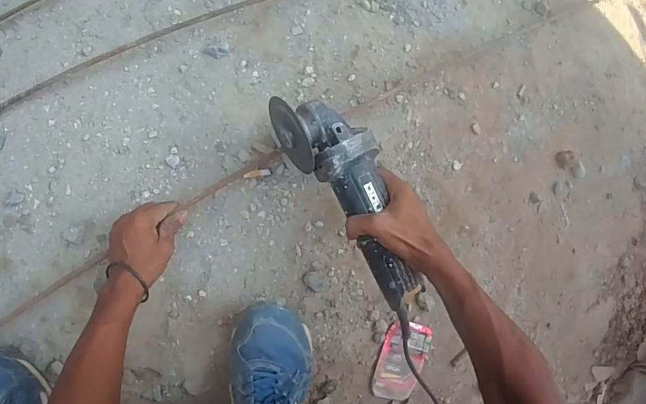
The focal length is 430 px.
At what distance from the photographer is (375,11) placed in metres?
0.636

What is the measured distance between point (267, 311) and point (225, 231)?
0.130 m

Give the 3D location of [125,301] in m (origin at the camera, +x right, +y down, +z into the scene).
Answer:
(-0.204, 0.102, 0.403)

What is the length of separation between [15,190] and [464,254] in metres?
0.672

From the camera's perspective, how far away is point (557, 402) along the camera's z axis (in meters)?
0.335

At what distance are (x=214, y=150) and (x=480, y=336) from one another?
0.401 metres

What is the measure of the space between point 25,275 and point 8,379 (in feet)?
0.491

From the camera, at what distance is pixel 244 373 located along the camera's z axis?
1.562 feet

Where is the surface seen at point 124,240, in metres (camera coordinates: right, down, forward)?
(-0.217, 0.040, 0.432)

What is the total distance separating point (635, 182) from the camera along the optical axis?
0.784 metres

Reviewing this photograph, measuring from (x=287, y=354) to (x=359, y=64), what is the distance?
42.3 centimetres

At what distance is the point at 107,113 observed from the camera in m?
0.512

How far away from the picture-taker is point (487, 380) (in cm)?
39.2

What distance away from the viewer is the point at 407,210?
0.463m

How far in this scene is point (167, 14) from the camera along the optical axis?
54.5 centimetres

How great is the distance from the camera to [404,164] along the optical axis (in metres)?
0.637

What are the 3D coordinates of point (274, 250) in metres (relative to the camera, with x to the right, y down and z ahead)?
(-0.066, 0.065, 0.573)

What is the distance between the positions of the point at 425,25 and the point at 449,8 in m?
0.070
